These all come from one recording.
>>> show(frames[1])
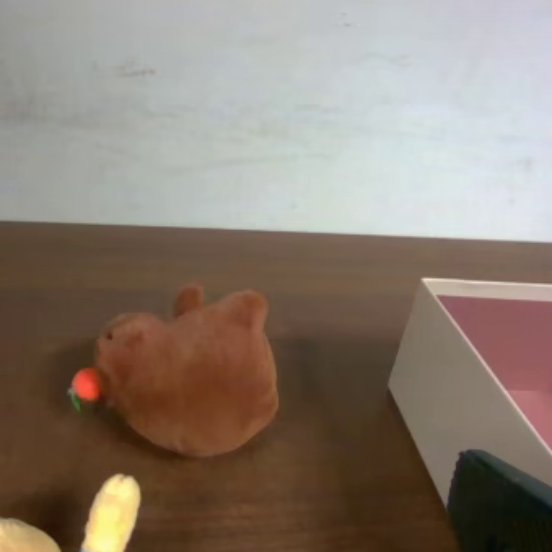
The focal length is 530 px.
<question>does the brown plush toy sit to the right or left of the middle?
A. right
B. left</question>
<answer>B</answer>
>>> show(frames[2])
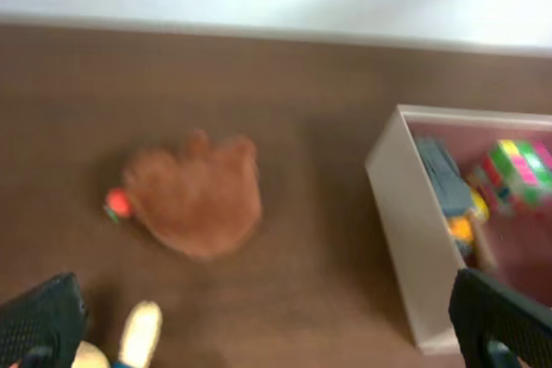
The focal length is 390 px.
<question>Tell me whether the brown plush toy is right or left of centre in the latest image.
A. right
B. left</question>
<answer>B</answer>
